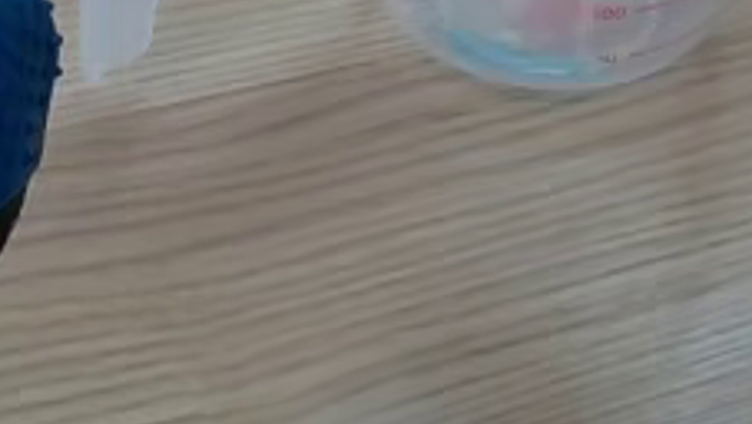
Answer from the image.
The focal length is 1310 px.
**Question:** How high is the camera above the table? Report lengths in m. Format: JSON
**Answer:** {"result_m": 0.172}

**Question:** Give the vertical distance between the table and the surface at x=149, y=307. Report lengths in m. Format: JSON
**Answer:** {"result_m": 0.000}

